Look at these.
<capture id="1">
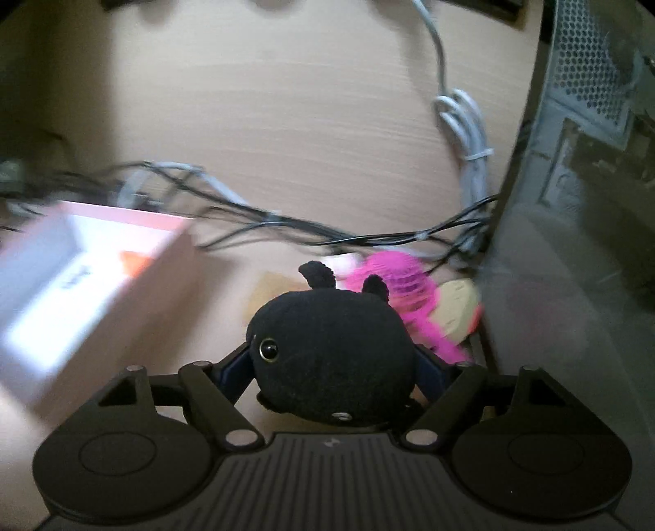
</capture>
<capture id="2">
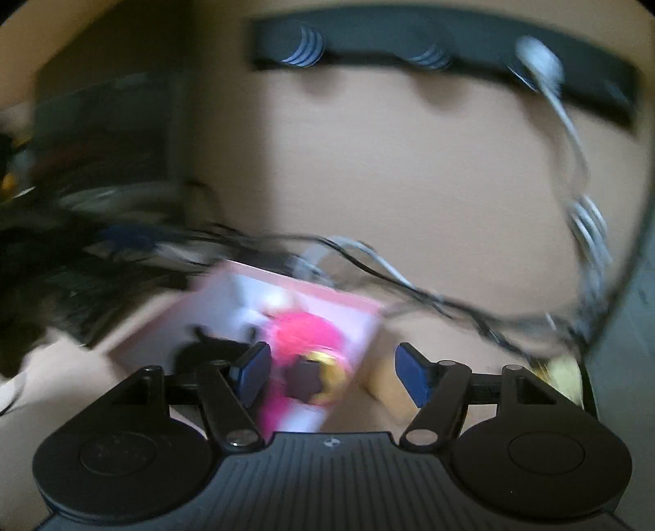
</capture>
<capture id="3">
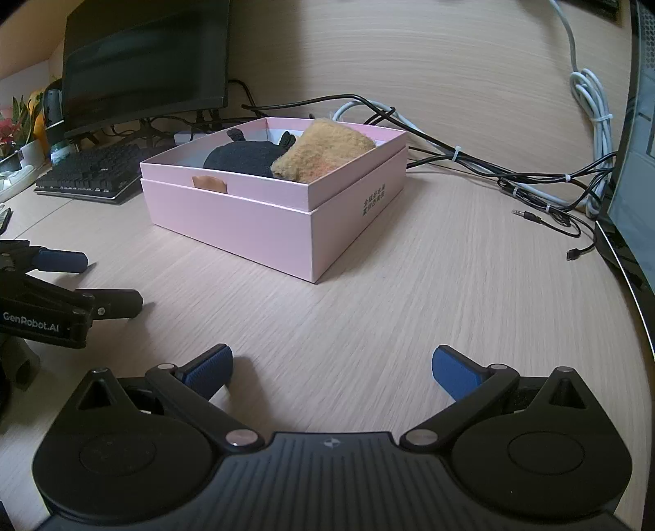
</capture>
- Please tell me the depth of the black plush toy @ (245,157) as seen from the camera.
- about 0.236 metres
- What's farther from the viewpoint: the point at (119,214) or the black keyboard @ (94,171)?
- the black keyboard @ (94,171)
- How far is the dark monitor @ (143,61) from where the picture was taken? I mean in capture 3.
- about 0.364 metres
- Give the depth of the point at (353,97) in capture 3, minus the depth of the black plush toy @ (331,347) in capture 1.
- 0.233 metres
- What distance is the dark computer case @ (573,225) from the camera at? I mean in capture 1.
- about 0.199 metres
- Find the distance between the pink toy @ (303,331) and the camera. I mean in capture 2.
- about 0.286 metres
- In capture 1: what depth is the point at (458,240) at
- about 0.307 metres
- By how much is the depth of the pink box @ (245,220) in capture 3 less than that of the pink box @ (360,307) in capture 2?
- 0.098 metres
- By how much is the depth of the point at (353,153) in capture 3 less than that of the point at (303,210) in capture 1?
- 0.122 metres
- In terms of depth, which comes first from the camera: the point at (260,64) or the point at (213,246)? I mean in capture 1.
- the point at (260,64)
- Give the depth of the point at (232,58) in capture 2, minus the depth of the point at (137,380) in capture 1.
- 0.274 metres
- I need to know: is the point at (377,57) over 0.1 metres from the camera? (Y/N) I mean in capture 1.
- Y
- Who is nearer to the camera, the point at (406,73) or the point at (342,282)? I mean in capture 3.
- the point at (342,282)
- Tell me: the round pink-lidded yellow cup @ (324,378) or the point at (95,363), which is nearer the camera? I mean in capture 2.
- the round pink-lidded yellow cup @ (324,378)
